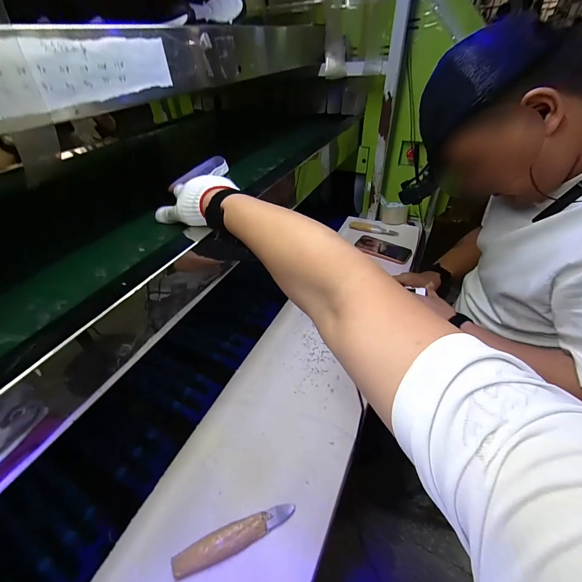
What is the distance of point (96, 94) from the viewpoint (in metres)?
0.333

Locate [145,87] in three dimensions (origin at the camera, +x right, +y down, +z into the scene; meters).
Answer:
(-0.197, -0.275, 0.381)

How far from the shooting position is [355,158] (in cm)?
100.1

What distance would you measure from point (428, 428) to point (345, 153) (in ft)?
3.179

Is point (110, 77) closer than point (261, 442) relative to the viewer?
Yes

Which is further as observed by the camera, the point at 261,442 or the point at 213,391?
the point at 213,391

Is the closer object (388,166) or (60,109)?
(60,109)

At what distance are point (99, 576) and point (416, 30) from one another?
1265 millimetres

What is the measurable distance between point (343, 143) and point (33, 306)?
93.1 cm

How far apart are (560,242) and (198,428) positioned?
63.1 cm

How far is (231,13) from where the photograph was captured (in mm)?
570

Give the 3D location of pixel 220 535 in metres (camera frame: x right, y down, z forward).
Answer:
(-0.094, 0.326, 0.375)

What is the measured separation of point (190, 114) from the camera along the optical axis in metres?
1.193

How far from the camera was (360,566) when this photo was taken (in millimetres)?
531

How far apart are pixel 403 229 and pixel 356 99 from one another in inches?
17.23

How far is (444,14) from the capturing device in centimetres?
73.6

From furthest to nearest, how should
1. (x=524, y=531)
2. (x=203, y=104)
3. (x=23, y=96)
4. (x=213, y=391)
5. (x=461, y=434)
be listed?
(x=203, y=104), (x=213, y=391), (x=23, y=96), (x=461, y=434), (x=524, y=531)

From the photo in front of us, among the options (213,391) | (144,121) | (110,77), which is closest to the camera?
(110,77)

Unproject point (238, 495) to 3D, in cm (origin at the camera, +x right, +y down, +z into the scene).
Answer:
(-8.1, 31.3, 43.1)

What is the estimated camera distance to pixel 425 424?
0.176 meters

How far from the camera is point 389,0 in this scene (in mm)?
670

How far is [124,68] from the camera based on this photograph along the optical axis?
1.151 ft

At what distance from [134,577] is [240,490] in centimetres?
15.7
